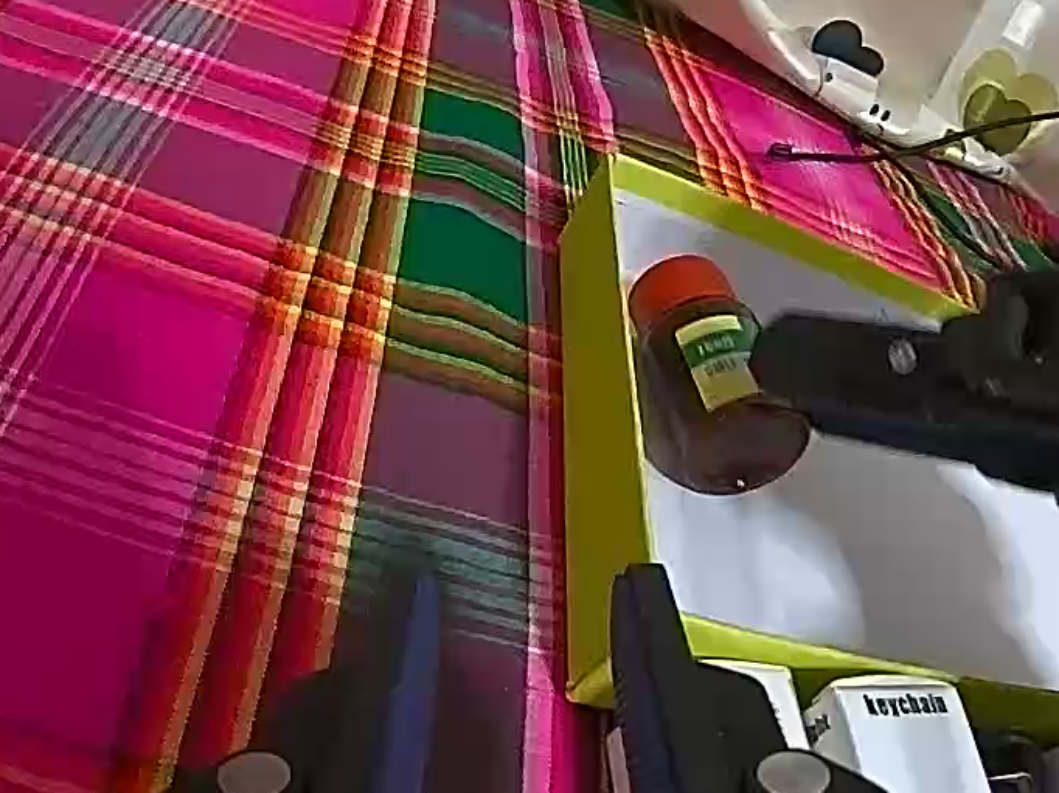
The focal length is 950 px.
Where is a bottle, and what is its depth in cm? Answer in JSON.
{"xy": [715, 433], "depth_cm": 20.9}
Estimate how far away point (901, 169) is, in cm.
49.9
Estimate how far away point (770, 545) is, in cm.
21.9
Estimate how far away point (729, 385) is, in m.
0.203
